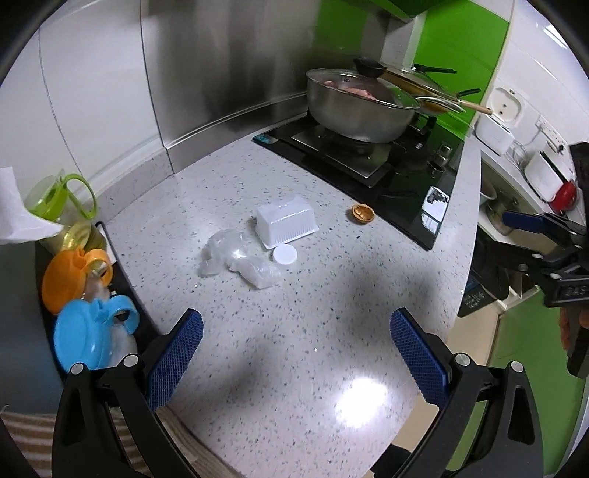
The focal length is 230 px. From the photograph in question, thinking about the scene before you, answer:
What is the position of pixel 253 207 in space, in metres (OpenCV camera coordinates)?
(-0.068, -0.066, 0.346)

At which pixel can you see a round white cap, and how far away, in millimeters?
(284, 254), 291 millimeters

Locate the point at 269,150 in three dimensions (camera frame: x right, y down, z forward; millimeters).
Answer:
(-56, -205, 436)

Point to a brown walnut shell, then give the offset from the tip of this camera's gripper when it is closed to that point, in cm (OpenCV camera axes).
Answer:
(363,213), offset (10.6, -9.1, 21.6)

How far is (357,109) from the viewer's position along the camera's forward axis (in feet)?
0.991

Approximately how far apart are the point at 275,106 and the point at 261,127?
6.6 centimetres

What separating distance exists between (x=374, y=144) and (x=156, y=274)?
482mm

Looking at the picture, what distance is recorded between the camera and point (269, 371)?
0.222 meters

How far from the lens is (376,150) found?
45.6 cm

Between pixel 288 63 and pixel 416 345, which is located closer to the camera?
pixel 416 345

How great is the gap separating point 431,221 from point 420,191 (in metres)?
0.080

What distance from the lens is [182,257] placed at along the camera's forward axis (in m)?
0.286

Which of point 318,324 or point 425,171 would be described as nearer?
point 318,324

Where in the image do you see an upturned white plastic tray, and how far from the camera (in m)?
[285,223], 0.287 m

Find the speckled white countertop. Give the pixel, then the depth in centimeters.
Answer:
(295, 313), 26.3 centimeters

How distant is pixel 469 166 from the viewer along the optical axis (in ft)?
1.796

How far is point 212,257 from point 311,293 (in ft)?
0.426

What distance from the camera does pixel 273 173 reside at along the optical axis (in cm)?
39.6

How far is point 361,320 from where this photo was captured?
264mm

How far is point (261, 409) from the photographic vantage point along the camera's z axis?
0.197m
